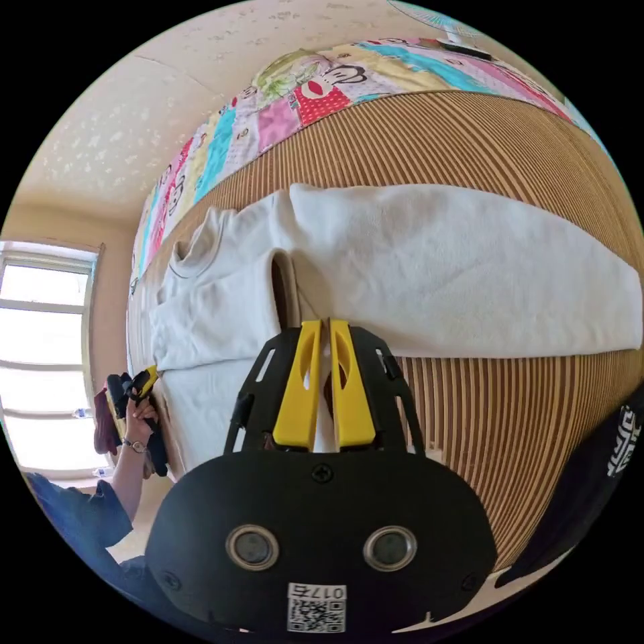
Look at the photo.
In camera coordinates, the point at <446, 418> has a depth of 124 mm.
Of the point at <484, 358> and the point at <389, 425>, the more distant from the viewpoint is the point at <484, 358>.
The straight-line distance between the point at <304, 180> and the point at <446, 418> is 317 mm.
In camera coordinates, the point at <475, 351> has a depth of 112 mm.
Measured in 3D, the distance from the point at <389, 425> to the point at <471, 384> is 109 mm.
The point at <467, 363> lies at roughly 121 mm from the camera.
